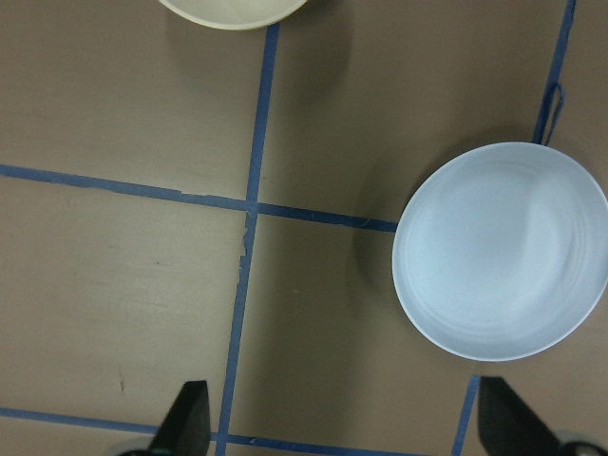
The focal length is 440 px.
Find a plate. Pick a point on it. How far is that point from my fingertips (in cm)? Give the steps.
Where the fingertips would meet: pixel (340, 387), depth ≈ 16.0 cm
Plate: pixel (499, 251), depth ≈ 41.5 cm
Ahead = object depth - fingertip depth = 41.5 - 16.0 = 25.5 cm
Right of the fingertips ≈ 16.9 cm
Down from the fingertips ≈ -3.7 cm
Total distance = √(ahead² + right² + down²) = √(25.5² + 16.9² + (-3.7)²) = 30.8 cm
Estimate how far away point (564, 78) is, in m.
0.385
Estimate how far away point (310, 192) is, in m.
0.398
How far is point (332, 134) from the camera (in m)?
0.388
